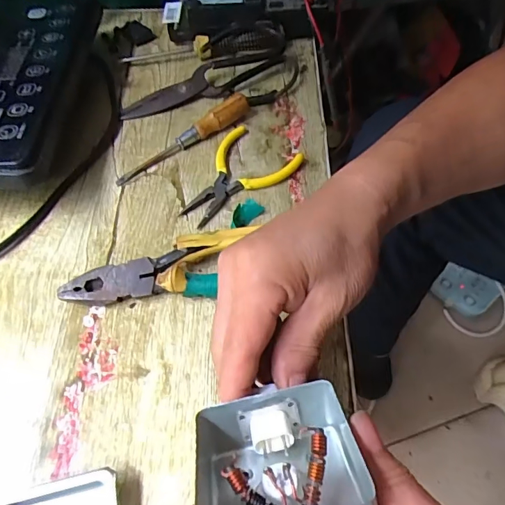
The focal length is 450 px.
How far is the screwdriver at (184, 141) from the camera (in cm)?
43.2
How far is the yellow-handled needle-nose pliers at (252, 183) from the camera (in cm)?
41.2
